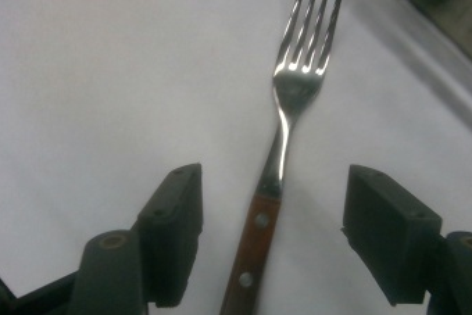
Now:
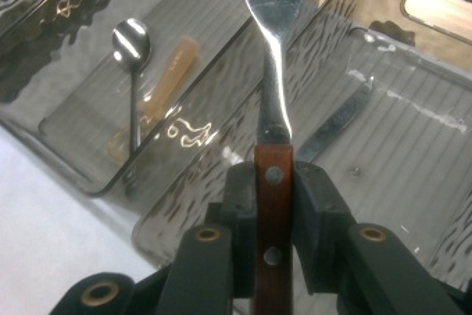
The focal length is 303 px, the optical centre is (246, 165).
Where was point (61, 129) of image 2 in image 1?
out of view
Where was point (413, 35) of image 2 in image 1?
out of view
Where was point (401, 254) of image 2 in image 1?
on the gripper
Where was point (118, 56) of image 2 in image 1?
out of view
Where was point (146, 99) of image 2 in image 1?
out of view
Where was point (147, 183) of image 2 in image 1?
out of view
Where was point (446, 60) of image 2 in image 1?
out of view
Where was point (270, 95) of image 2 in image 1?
moved
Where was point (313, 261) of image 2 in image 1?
on the gripper
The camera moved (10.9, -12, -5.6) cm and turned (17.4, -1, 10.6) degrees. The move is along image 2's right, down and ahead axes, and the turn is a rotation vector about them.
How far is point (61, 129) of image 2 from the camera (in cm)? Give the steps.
Same point in image 1: out of view, so can't triangulate
Depth by eye ~ 27.5 cm
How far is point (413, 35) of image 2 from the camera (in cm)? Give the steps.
Same point in image 1: out of view, so can't triangulate
Depth by eye ~ 25.6 cm
